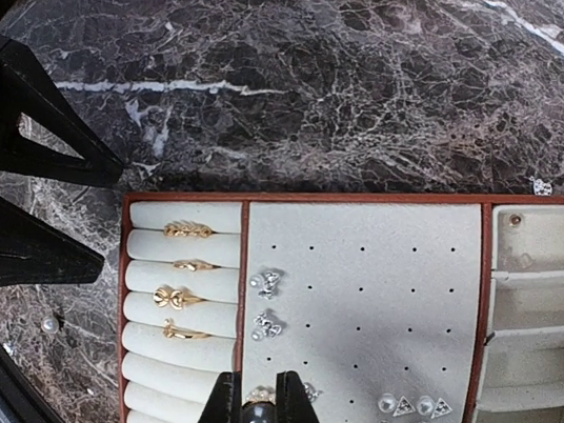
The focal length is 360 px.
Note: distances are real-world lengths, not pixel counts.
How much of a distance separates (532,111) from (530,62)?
0.084ft

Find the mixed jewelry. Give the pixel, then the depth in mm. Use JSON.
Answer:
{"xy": [266, 284], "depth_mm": 131}

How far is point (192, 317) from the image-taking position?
14.1 cm

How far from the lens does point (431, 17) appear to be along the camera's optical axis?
14.9cm

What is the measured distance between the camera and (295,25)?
0.547 feet

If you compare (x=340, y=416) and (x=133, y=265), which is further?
(x=133, y=265)

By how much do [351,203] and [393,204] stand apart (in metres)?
0.015

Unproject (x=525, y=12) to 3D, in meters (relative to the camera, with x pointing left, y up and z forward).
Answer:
(-0.126, 0.099, 0.136)

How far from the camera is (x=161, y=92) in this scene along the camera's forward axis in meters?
0.183

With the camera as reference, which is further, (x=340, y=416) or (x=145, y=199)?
(x=145, y=199)

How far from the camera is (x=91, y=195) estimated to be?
0.189 m

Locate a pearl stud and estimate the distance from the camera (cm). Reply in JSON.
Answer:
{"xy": [258, 418], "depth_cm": 9.0}

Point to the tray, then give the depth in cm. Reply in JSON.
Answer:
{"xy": [350, 200], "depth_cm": 12.9}

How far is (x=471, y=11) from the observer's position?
5.66 inches

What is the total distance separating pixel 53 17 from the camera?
0.224m

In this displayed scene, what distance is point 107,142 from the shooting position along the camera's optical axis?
0.189 metres

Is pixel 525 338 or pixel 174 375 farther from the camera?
pixel 174 375

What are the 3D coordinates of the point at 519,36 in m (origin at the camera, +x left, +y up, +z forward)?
(-0.118, 0.084, 0.137)

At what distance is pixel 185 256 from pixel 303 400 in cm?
8.7

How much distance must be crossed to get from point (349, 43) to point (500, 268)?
12.1 cm
